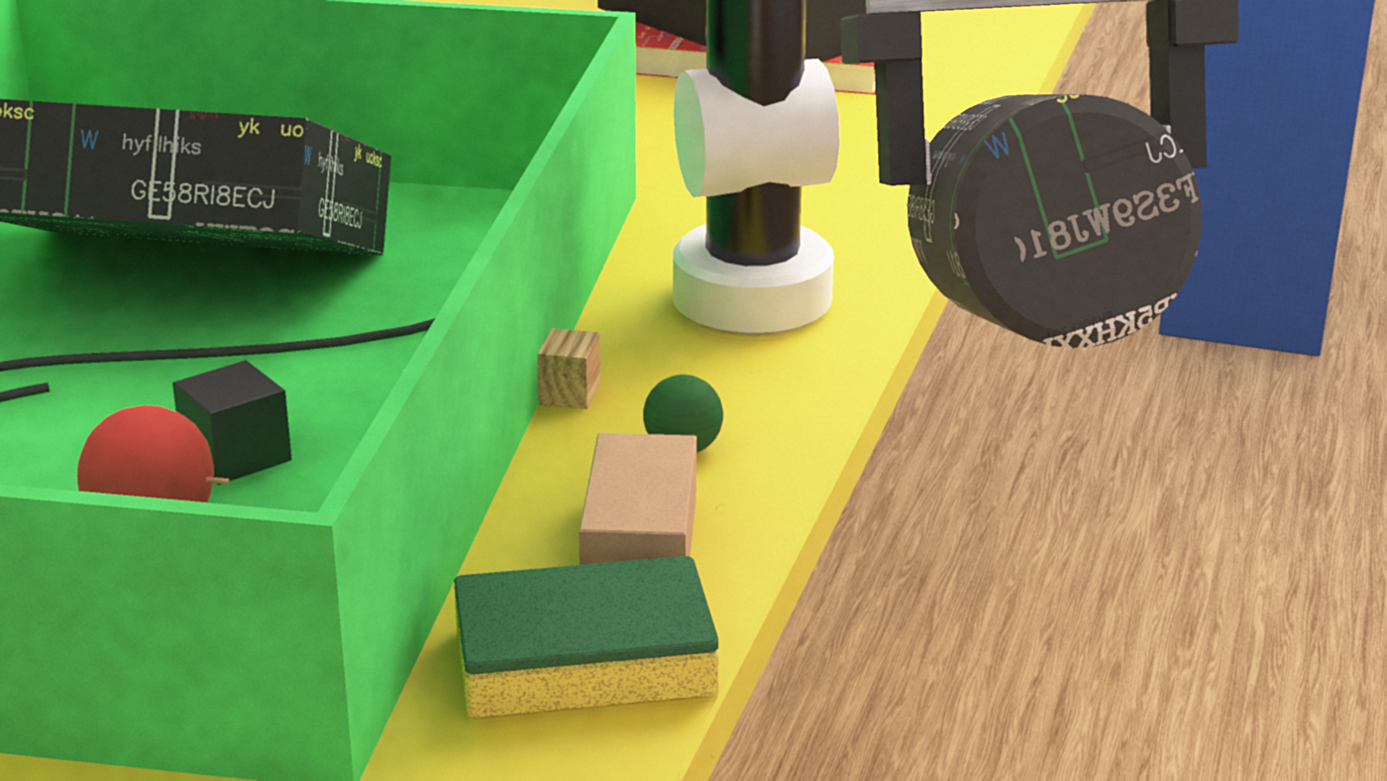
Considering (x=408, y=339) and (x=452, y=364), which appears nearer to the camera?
(x=452, y=364)

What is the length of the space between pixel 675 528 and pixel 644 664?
0.082m

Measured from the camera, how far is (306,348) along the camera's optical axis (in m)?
1.176

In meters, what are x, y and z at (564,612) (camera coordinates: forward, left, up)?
(0.909, 0.054, -0.092)

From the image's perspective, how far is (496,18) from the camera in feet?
4.346

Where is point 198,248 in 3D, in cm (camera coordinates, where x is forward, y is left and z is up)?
(129.5, 29.2, 8.4)

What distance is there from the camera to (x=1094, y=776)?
226.9 centimetres

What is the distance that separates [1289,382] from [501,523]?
2.227 meters

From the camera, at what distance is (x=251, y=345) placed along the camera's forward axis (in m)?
1.171

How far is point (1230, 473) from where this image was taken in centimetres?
282.7

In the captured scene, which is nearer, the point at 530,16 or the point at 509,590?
the point at 509,590

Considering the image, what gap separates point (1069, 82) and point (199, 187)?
10.430 ft

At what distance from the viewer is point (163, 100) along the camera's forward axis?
1386 millimetres

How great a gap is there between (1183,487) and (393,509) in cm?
206.2

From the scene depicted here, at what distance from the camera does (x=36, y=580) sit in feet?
2.712

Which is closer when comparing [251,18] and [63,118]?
[63,118]

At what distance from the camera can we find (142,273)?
4.147 feet
